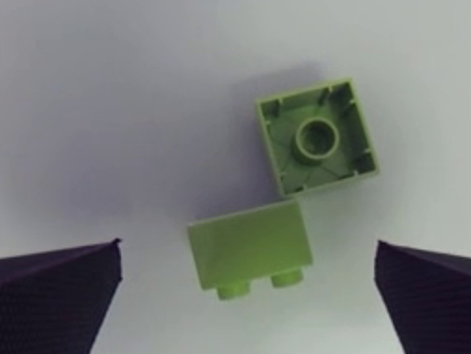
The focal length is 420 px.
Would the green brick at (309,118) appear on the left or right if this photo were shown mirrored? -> left
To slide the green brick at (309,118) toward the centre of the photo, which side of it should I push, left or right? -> right
